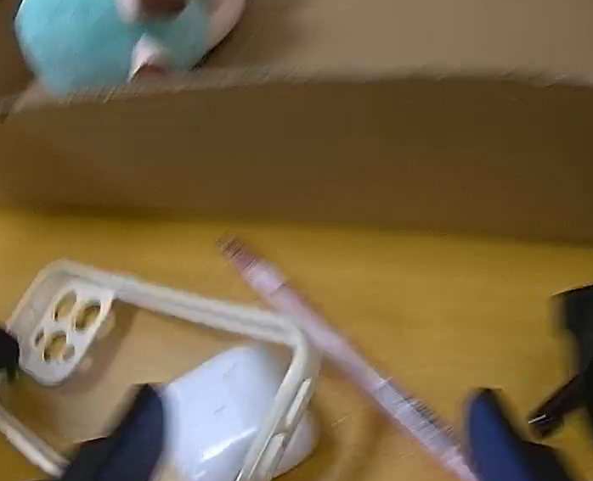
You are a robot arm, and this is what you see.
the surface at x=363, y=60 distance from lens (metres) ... 0.235
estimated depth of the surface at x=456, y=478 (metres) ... 0.124
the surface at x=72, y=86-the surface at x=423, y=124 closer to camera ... surface at x=423, y=124
